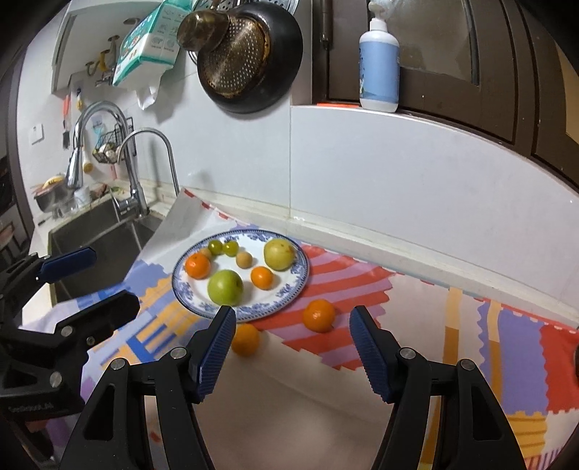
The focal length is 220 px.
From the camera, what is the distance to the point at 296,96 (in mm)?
300

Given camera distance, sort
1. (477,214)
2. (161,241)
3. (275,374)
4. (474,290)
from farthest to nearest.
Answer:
(161,241) → (474,290) → (477,214) → (275,374)

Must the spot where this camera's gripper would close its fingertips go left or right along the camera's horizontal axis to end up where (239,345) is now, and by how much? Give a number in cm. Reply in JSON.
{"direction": "left", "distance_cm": 5.9}

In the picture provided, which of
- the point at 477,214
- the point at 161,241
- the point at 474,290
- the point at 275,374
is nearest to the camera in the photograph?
the point at 275,374

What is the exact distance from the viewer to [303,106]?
0.292 metres

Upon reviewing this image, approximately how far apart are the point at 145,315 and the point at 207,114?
1.316 feet

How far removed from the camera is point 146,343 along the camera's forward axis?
0.223 metres

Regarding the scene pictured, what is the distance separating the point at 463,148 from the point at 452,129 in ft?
0.094

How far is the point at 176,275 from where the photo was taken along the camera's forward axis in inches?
12.54

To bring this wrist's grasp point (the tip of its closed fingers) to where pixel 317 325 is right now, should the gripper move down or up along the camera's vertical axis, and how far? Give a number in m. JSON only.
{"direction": "down", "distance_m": 0.051}

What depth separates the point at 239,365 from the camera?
21.8cm

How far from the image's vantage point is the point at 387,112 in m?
0.244

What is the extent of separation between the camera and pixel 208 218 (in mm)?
465

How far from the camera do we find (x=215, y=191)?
490 mm

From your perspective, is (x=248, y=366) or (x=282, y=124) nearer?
(x=248, y=366)

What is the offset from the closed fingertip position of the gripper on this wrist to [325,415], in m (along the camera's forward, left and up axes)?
(0.042, -0.031, -0.126)

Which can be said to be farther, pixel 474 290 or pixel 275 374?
pixel 474 290

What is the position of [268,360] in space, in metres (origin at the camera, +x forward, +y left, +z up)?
(0.225, 0.028, -0.125)

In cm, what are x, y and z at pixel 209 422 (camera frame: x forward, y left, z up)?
(15.8, 8.2, -16.9)

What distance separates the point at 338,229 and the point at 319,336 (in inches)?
7.39

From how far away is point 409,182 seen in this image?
10.79 inches

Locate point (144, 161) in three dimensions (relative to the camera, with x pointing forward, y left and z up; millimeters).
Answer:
(611, 520, 305)

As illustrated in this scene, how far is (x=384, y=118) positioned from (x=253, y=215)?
303mm

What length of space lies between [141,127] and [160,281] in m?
0.573

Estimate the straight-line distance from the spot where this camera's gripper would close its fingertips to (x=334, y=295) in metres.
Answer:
0.192

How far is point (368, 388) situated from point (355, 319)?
152 millimetres

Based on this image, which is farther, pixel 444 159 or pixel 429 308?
pixel 429 308
